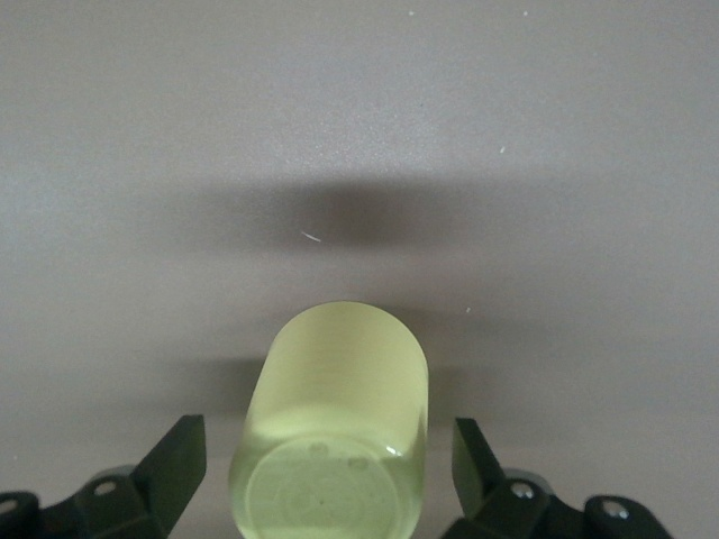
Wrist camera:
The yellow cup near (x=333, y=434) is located 5 cm from the end effector's fingertips.
